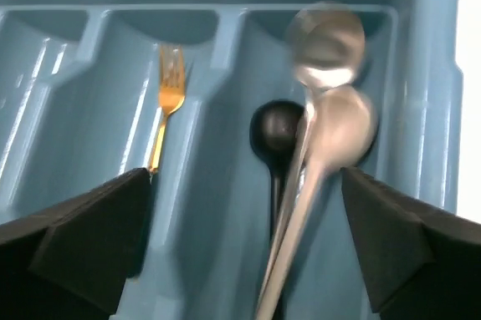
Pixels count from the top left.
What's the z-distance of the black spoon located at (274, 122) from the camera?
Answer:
220 millimeters.
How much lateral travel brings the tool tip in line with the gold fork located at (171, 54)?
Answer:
Left by 68 millimeters.
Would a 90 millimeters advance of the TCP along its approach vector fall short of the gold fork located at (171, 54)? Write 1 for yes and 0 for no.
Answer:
1
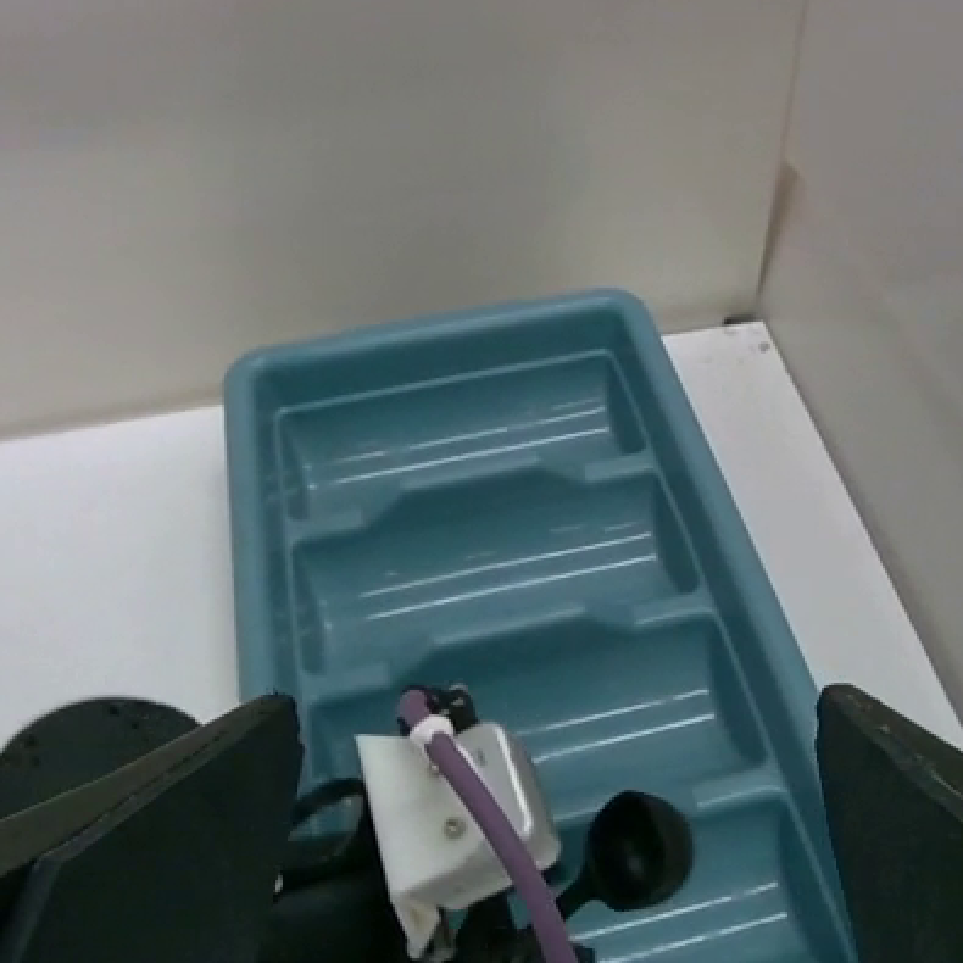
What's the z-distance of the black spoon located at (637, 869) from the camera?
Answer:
376 millimeters.
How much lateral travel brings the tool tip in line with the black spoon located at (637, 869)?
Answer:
Right by 24 millimeters.
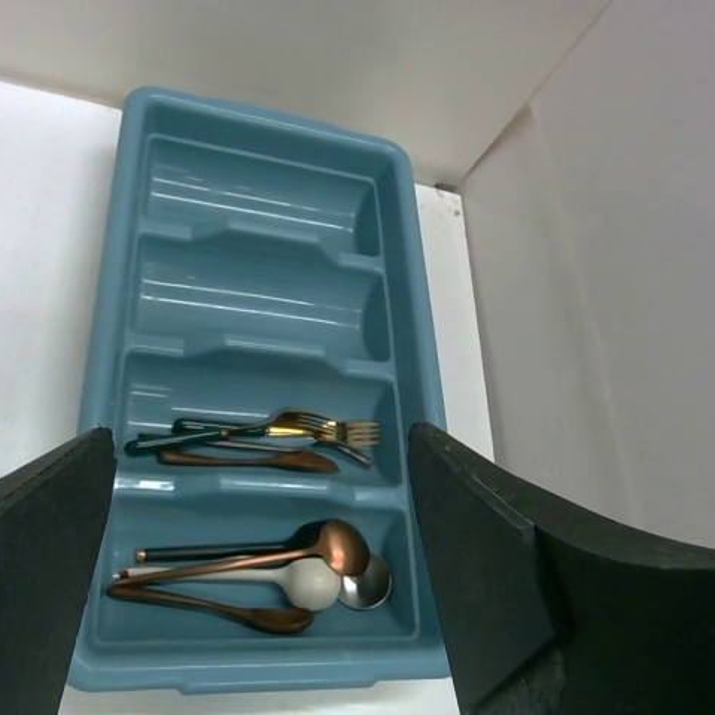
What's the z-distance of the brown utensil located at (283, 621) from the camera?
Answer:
451 millimeters.
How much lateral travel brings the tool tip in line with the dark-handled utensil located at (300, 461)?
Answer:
Right by 23 millimeters.
